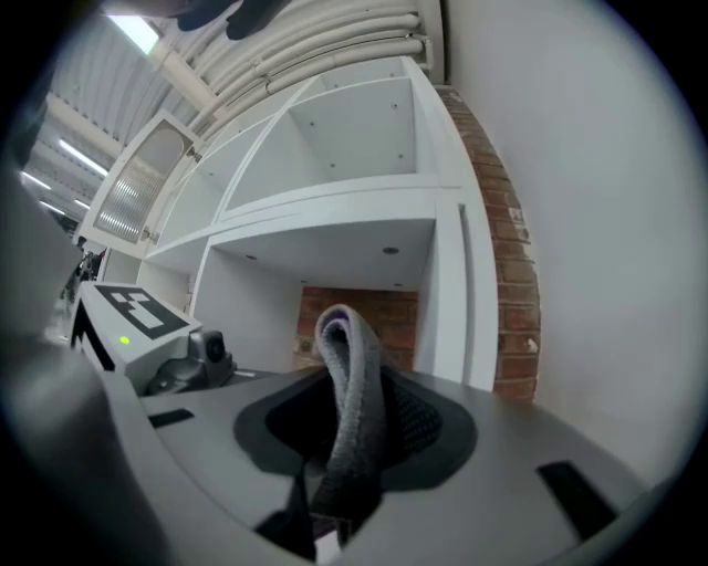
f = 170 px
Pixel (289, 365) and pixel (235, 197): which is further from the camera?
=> Pixel (289, 365).
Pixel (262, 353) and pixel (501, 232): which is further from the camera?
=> Pixel (501, 232).
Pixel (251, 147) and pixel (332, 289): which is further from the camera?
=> Pixel (332, 289).
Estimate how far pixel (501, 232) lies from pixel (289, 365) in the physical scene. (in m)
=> Approx. 0.641 m.
